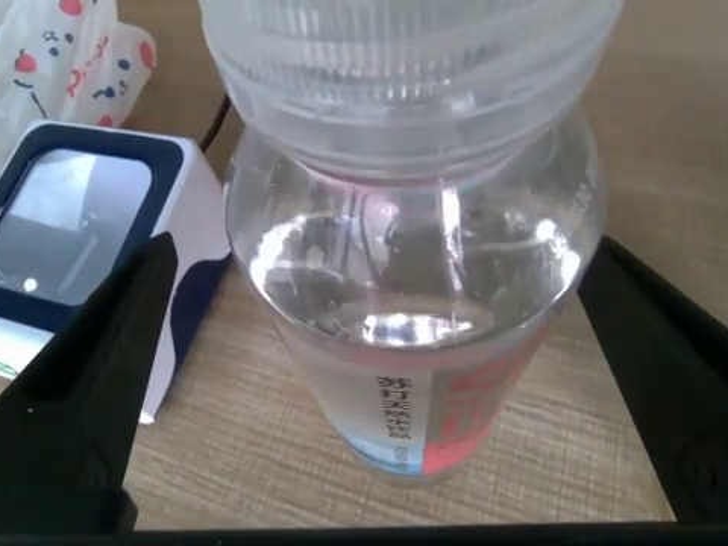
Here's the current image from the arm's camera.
- What is the distance between the camera and the point at <666, 301>, in cm? Tell me briefly.
- 9.5 cm, roughly.
- What is the distance between the camera and the point at <56, 308>, in cm? Tell me briefly.
- 19.3 cm, roughly.
- What is the distance between the camera and the point at <203, 381>, in cm? Tell me briefly.
- 22.9 cm, roughly.
- What is the distance between the camera and the point at <82, 79>, in cm? Tell me briefly.
- 27.4 cm, roughly.
- What is the distance between the camera and the point at <166, 401>, in cm? Tell me briefly.
- 22.6 cm, roughly.
